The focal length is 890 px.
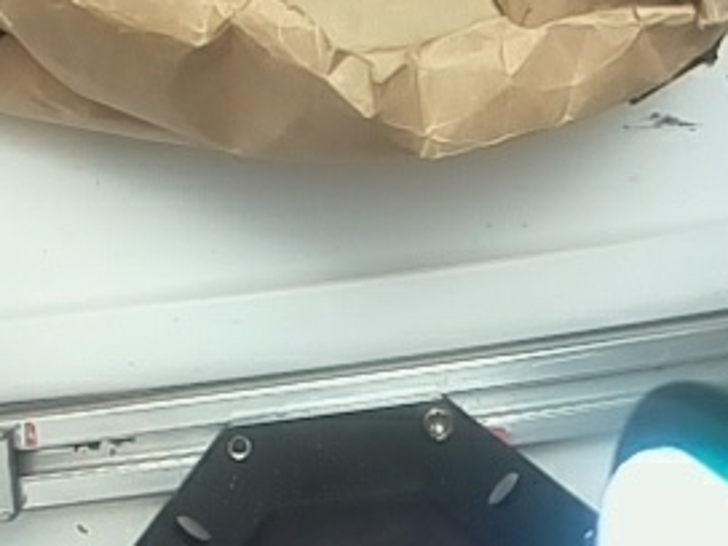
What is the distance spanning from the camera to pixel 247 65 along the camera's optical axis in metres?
0.169

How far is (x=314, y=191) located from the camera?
0.283 m

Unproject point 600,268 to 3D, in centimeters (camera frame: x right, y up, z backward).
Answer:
(7.6, 0.1, -29.6)

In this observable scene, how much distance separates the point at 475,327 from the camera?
29.3 cm

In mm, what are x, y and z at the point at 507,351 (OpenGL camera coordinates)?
(46, -25, -295)

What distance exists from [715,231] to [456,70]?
0.516 feet

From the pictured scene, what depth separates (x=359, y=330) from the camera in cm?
28.9

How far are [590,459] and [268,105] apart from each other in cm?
18.1

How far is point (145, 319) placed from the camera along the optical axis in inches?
11.05

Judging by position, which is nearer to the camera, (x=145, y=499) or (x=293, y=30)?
(x=293, y=30)

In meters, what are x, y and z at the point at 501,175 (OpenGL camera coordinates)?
(0.045, 0.031, -0.289)

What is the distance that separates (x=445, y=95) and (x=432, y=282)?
0.120m

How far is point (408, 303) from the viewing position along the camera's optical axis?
0.290 metres

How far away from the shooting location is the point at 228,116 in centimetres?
18.3

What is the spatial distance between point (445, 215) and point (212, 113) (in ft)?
0.397

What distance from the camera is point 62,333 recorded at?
278 mm

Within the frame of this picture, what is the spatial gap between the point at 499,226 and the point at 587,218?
0.029 meters

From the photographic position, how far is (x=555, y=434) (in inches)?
11.78

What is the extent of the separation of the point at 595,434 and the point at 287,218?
12.1 centimetres

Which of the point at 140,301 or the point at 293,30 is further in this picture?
the point at 140,301
